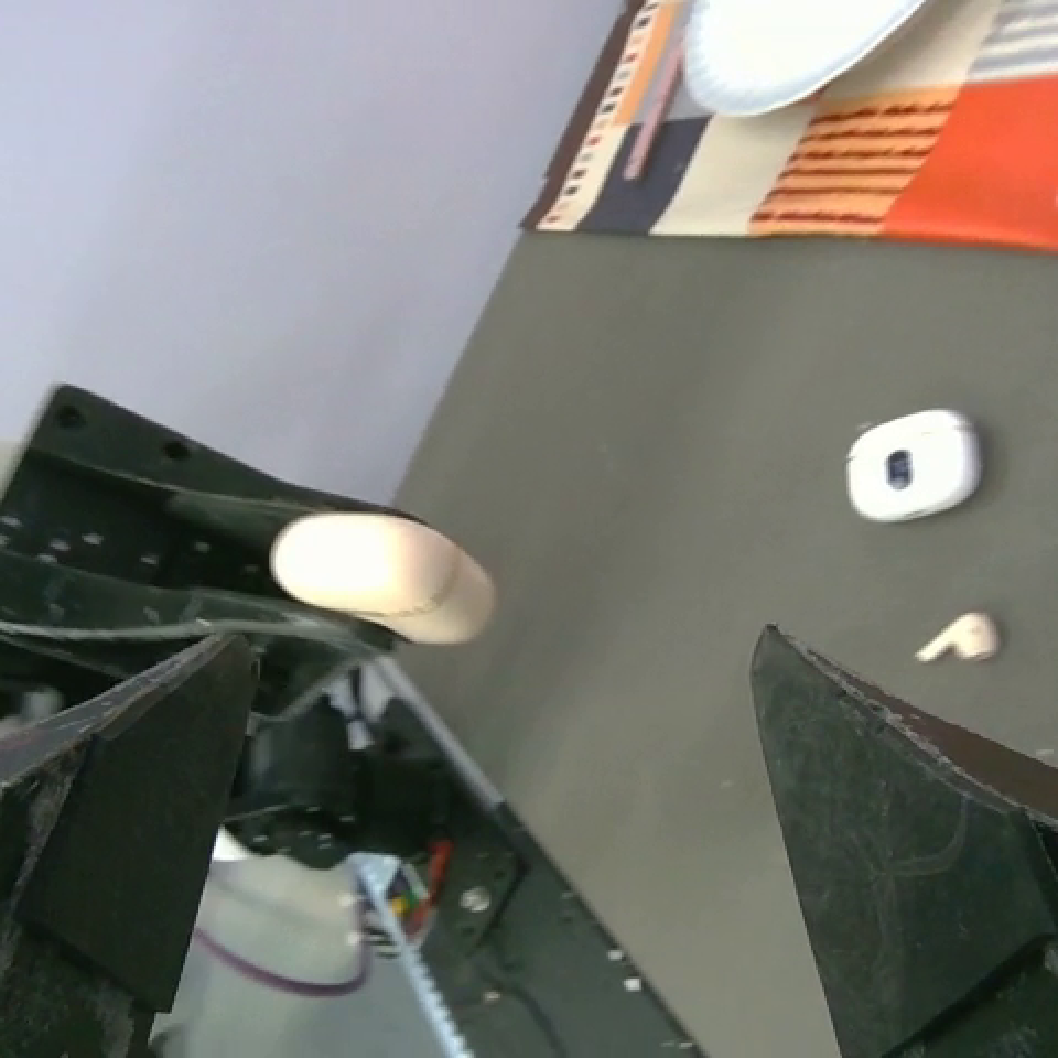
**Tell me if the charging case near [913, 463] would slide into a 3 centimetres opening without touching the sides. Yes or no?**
No

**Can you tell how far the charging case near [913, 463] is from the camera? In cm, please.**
36.4 centimetres

